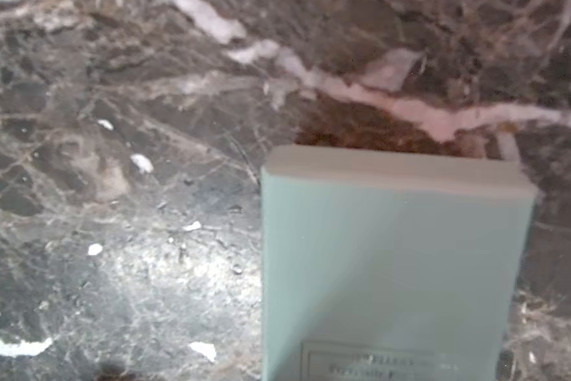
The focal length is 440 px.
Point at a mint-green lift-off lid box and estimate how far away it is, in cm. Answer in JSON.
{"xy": [393, 235], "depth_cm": 8.2}
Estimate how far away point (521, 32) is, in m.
0.10
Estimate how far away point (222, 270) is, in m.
0.12
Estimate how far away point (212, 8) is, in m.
0.10
